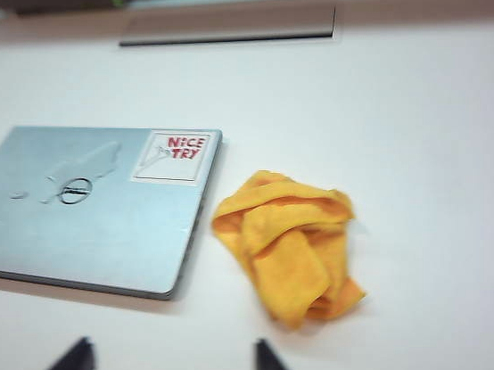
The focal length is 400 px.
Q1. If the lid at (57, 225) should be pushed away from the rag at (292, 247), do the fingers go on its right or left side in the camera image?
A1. Right

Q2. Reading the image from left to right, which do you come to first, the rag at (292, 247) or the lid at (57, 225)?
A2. The lid

